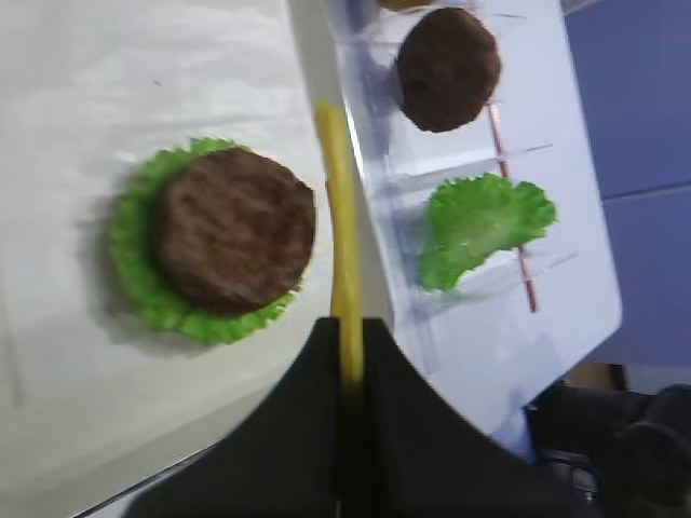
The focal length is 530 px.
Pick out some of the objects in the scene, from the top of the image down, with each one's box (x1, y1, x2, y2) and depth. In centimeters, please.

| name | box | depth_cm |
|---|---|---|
| white tray | [0, 0, 333, 518] | 26.3 |
| clear plastic container | [333, 0, 577, 373] | 43.3 |
| white tray | [325, 0, 621, 454] | 49.3 |
| brown burger patty | [396, 8, 501, 133] | 38.8 |
| green lettuce leaf | [109, 138, 295, 344] | 26.9 |
| brown burger patty | [155, 148, 315, 314] | 28.2 |
| green lettuce leaf | [420, 173, 556, 290] | 39.7 |

